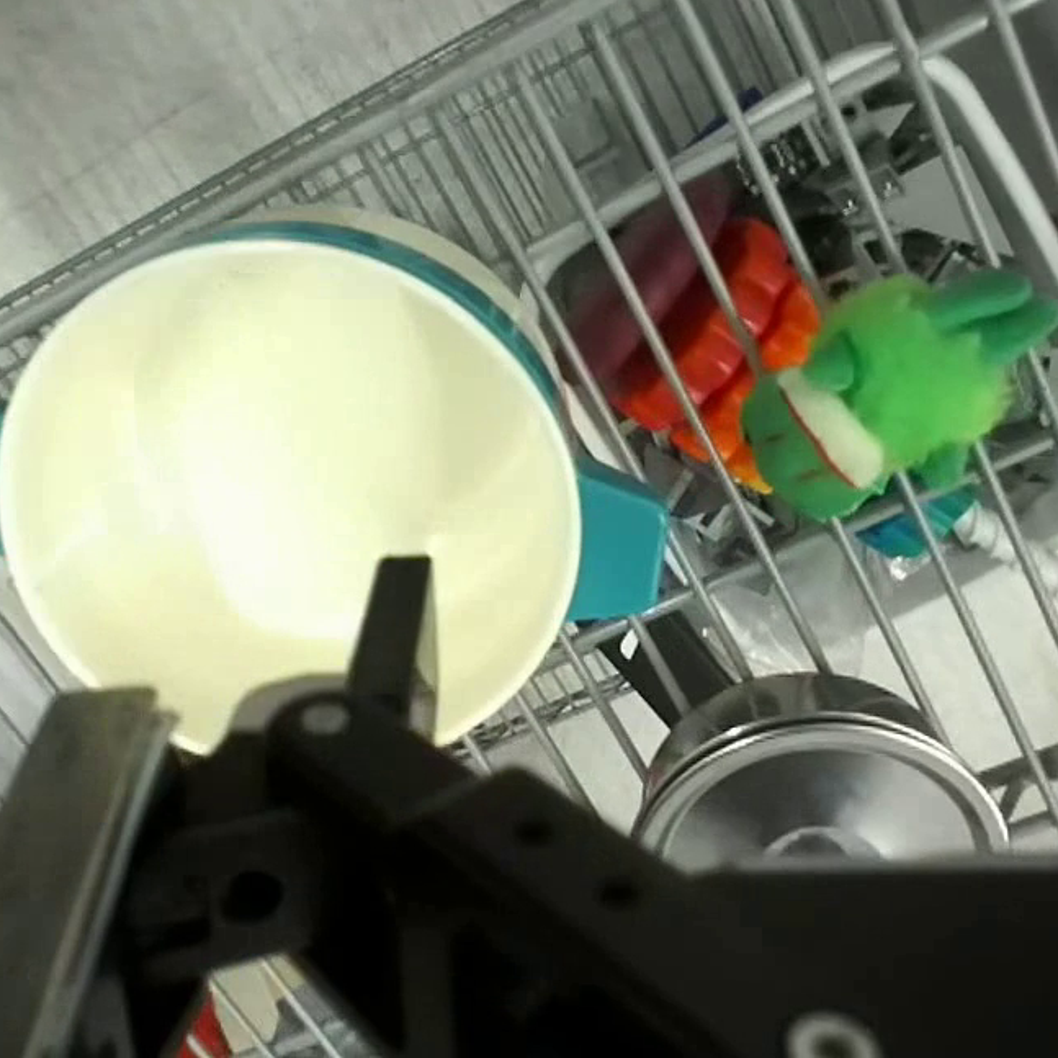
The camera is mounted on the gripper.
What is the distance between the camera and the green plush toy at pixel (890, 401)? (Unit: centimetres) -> Roughly 27.6 centimetres.
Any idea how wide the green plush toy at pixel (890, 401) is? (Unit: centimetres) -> Probably around 4.5 centimetres.
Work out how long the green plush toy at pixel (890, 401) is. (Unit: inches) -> Somewhere around 2.9 inches.
